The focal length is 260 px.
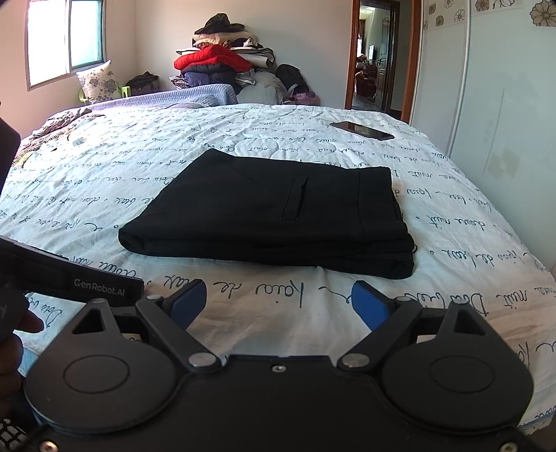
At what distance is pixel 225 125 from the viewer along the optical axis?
620 millimetres

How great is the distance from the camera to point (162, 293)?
0.189 meters

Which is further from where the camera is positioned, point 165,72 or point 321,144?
point 165,72

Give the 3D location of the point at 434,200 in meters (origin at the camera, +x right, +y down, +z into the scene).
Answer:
(0.217, -0.037, 0.319)

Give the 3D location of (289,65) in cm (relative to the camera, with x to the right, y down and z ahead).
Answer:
(9.6, -171.2, 237.9)

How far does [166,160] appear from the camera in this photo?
1.413ft

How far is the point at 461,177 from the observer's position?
388mm

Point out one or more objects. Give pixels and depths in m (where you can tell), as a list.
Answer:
- dark phone [361, 130]: 0.596 m
- white wardrobe [493, 104]
- floral pillow [99, 82]: 1.847 m
- open doorway [377, 70]: 3.843 m
- pants [271, 212]: 0.253 m

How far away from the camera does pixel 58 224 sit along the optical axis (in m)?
0.264

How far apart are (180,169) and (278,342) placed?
338mm

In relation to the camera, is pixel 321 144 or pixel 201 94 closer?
pixel 321 144

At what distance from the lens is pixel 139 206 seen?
0.307 meters

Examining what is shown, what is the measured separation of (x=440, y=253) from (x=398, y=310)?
194mm

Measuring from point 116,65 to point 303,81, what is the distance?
2.254m

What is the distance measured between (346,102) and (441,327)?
2.934 meters

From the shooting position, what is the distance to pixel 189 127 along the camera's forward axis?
23.60 inches

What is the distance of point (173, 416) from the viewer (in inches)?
1.46

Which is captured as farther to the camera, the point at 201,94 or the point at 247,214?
the point at 201,94
